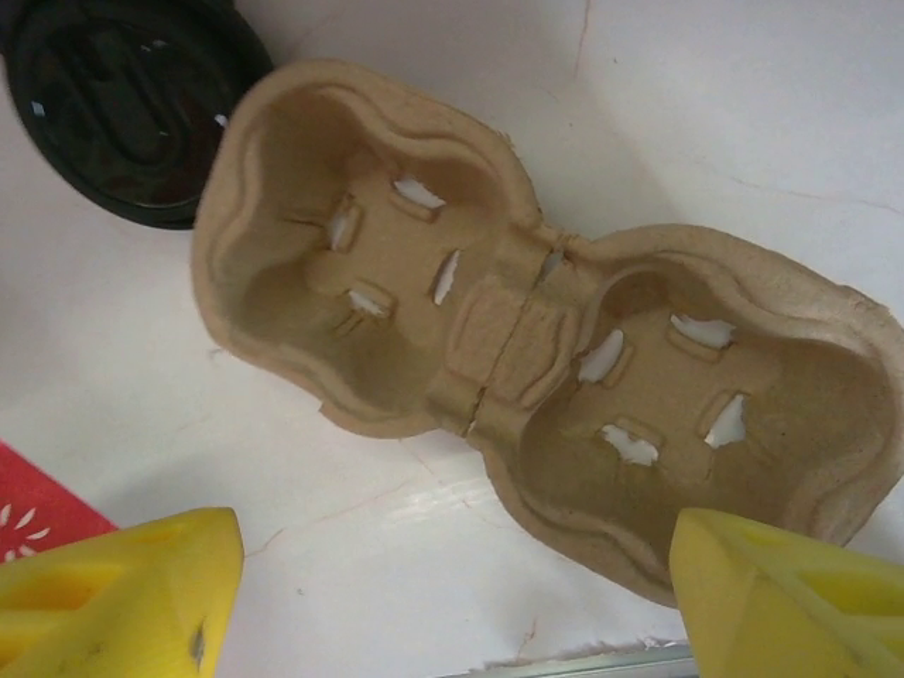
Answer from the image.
The end effector points straight at the black lid at (127,88) after shifting 4 inches left and 3 inches up.
The distance between the lens and the black lid at (127,88) is 7 inches.
